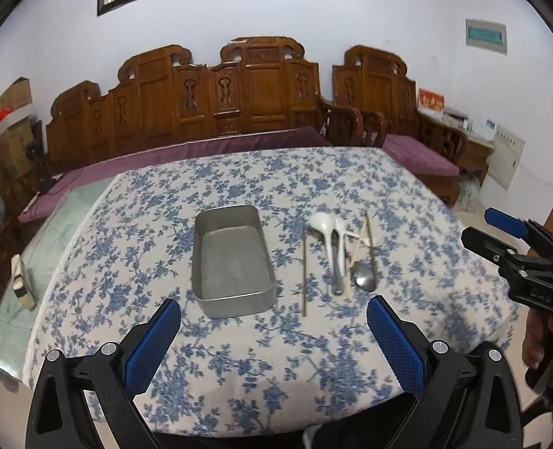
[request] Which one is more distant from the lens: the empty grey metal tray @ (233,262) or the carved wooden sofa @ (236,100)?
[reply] the carved wooden sofa
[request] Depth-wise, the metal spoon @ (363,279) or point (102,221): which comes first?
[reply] the metal spoon @ (363,279)
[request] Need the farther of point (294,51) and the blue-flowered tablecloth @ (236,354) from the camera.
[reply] point (294,51)
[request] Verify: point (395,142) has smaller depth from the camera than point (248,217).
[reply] no
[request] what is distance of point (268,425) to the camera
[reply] 20.0 centimetres
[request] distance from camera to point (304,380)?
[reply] 24.8 centimetres
